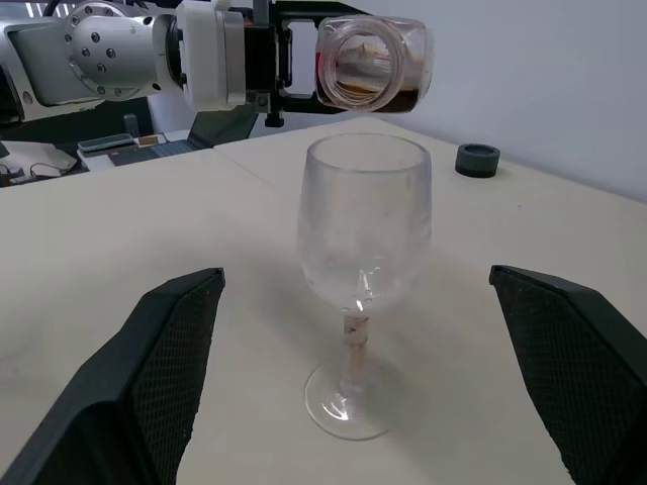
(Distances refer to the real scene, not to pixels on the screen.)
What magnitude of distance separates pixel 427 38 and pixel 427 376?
0.698 feet

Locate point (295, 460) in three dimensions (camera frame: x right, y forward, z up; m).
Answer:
(-0.013, 0.231, -0.126)

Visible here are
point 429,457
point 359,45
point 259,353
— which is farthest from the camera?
point 259,353

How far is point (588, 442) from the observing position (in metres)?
0.067

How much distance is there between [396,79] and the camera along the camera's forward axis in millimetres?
170

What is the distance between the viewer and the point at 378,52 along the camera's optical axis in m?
0.168

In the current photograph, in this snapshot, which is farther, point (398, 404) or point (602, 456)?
point (398, 404)

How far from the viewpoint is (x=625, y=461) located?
6.0cm

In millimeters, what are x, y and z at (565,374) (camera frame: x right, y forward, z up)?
(46, 73, -24)

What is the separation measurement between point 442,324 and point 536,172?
14.94 inches

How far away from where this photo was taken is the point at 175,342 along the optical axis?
7.1 cm

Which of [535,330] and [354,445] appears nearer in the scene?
[535,330]

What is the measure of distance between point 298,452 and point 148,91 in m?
0.240

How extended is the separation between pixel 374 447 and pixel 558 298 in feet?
0.641

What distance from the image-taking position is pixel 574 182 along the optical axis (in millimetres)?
545

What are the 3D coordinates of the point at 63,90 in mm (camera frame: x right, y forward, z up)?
(-158, 245, 96)

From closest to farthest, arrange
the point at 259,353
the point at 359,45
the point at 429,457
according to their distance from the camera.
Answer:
the point at 359,45 → the point at 429,457 → the point at 259,353

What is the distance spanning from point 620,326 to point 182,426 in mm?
80

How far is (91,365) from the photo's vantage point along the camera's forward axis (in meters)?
0.062

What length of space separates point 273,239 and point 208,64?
0.259 meters

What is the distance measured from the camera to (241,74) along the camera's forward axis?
0.658 feet

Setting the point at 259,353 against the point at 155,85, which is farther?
the point at 259,353

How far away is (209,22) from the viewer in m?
0.185
